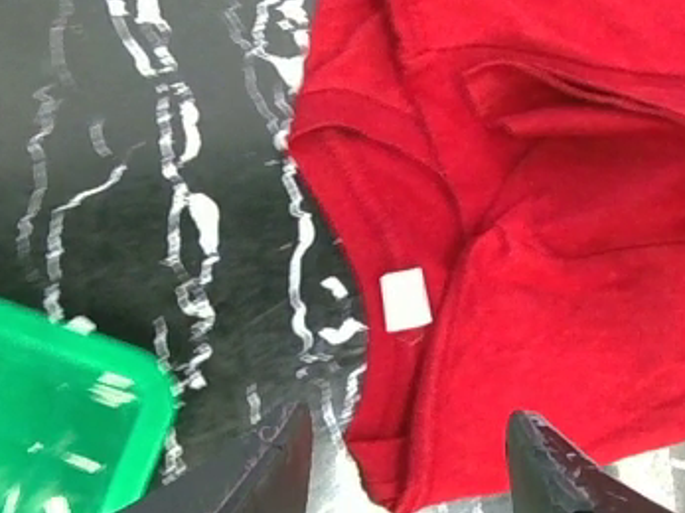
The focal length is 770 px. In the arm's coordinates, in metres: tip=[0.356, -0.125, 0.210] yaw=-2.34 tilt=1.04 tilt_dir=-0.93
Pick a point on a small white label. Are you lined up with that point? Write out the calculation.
Small white label: pixel (407, 312)
Going straight down, the gripper lands at: (291, 438)
Offset right in the image ~ 0.048 m
Offset up in the image ~ 0.057 m
Image right, in the arm's axes = (cos(yaw), sin(yaw)) = (cos(-2.34), sin(-2.34)) = (-0.696, -0.718)
Image up, in the arm's axes = (-sin(yaw), cos(yaw)) = (0.718, -0.696)
Move = offset right * image right + offset up * image up = 0.048 * (-0.696, -0.718) + 0.057 * (0.718, -0.696) = (0.008, -0.074) m
Target = tip + move = (0.356, -0.125) + (0.008, -0.074) = (0.364, -0.199) m
Length of the move = sqrt(0.008**2 + (-0.074)**2) = 0.074 m
Lined up (within 0.02 m)? 0.074 >= 0.02, so no
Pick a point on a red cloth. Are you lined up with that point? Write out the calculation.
Red cloth: pixel (557, 137)
Going straight down, the gripper lands at: (291, 438)
Offset right in the image ~ 0.120 m
Offset up in the image ~ 0.147 m
Image right, in the arm's axes = (cos(yaw), sin(yaw)) = (cos(-2.34), sin(-2.34)) = (-0.696, -0.718)
Image up, in the arm's axes = (-sin(yaw), cos(yaw)) = (0.718, -0.696)
Move = offset right * image right + offset up * image up = 0.120 * (-0.696, -0.718) + 0.147 * (0.718, -0.696) = (0.022, -0.188) m
Target = tip + move = (0.356, -0.125) + (0.022, -0.188) = (0.378, -0.313) m
Length of the move = sqrt(0.022**2 + (-0.188)**2) = 0.189 m
Lined up (within 0.02 m)? 0.189 >= 0.02, so no
